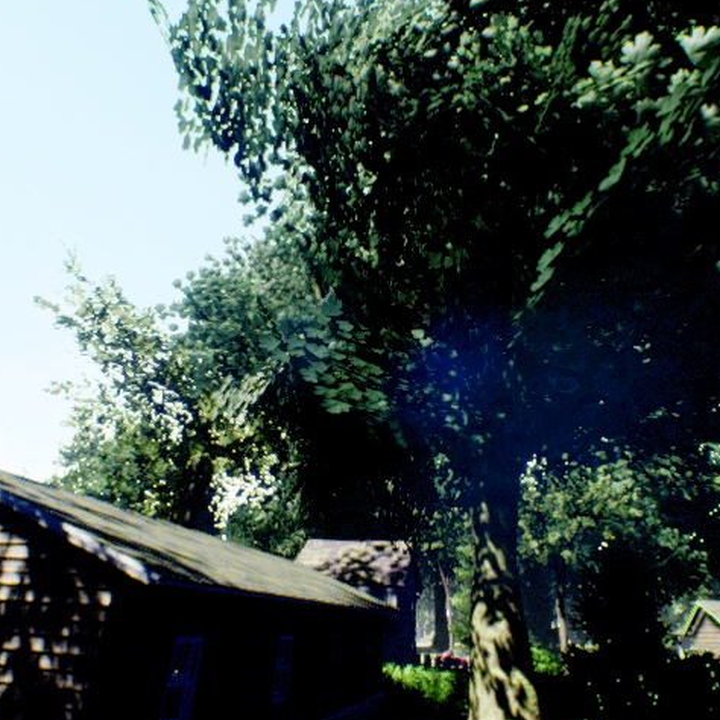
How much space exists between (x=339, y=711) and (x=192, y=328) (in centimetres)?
1486

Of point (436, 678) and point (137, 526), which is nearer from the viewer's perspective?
point (137, 526)

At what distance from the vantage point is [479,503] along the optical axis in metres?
15.7

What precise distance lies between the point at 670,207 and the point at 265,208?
873 centimetres

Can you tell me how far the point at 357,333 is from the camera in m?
15.1

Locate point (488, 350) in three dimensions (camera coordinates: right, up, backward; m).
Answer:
(2.86, 0.23, -10.77)

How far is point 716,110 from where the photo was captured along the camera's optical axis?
6.76 meters

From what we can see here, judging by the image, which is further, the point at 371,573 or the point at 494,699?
the point at 371,573

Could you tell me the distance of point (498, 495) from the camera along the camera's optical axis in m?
15.6

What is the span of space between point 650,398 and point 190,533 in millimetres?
14372

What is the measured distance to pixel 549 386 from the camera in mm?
10681

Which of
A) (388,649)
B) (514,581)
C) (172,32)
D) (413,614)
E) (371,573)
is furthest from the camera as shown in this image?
(413,614)

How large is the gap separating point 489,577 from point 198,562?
877 cm

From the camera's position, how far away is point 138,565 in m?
7.65

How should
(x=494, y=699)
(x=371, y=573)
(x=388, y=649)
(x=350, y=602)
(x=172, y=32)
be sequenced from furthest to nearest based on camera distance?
(x=371, y=573) → (x=388, y=649) → (x=350, y=602) → (x=494, y=699) → (x=172, y=32)

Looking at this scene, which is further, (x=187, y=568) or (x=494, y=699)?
(x=494, y=699)

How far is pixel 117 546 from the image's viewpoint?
8.27 m

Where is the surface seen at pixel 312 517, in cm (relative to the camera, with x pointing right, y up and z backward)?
(-775, -2558, -7970)

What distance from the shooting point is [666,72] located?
9.73 m

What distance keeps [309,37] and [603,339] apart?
7800 mm

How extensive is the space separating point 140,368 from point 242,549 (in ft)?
66.8

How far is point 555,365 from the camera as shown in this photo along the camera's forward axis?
1171 centimetres

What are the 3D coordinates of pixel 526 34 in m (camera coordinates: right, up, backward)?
(2.95, 5.77, -8.49)
